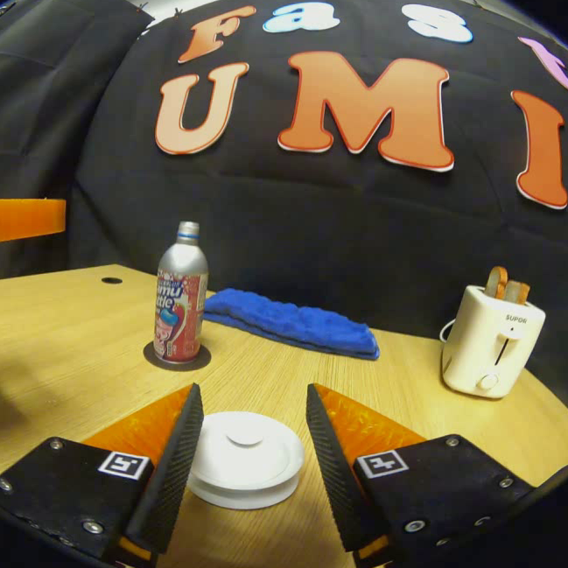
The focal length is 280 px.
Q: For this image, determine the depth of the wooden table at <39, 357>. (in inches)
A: 10.8 in.
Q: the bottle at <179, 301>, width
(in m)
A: 0.061 m.
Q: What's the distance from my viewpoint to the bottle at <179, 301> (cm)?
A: 32.9 cm.
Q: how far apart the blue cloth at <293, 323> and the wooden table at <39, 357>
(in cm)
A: 43.1 cm.
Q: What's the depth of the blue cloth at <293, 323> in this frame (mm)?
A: 509 mm.
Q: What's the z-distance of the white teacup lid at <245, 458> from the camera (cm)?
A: 13.2 cm.
